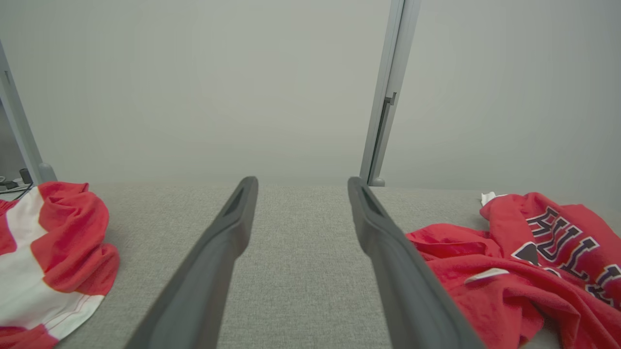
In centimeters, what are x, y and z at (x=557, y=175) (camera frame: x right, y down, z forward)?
(83.7, 2.2, 76.9)

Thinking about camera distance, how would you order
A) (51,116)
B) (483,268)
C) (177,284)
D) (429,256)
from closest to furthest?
(177,284), (483,268), (429,256), (51,116)

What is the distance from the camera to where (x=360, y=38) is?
58.1 centimetres

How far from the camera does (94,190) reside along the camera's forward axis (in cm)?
38.1

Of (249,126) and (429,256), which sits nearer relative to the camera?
(429,256)

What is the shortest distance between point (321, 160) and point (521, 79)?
1.961 feet

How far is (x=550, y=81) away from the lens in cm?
63.4

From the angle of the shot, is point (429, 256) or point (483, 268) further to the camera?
point (429, 256)

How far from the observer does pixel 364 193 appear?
0.095 metres

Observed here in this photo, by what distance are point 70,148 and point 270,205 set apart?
2.391ft

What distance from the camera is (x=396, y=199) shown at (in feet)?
1.313

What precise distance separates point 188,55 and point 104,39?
20.5 centimetres

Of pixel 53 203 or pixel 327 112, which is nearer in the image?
pixel 53 203

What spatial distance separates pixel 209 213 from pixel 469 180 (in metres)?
0.795

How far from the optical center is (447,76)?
62.4 cm

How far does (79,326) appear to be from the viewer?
183mm

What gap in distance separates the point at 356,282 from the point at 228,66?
1.894ft

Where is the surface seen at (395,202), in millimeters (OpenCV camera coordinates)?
(140, 55, 389)

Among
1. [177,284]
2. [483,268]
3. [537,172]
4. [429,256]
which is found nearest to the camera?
[177,284]

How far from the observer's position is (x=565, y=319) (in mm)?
179

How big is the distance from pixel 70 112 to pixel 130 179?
236 mm

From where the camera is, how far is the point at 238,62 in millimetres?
594

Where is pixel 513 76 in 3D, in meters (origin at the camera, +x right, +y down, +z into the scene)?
(0.553, -0.253, 0.626)
